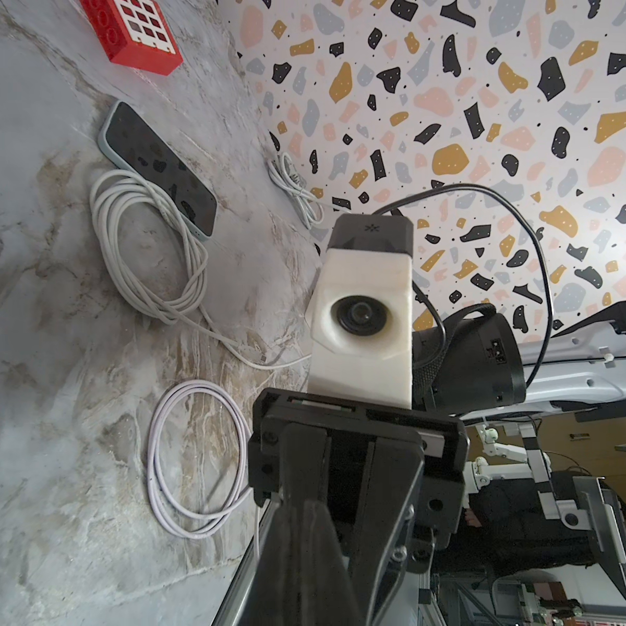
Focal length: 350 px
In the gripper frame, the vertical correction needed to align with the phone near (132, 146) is 7.9 centimetres up.
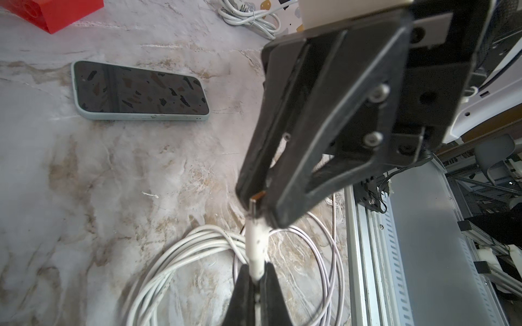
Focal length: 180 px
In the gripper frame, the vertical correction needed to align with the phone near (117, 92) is 6.7 centimetres up.
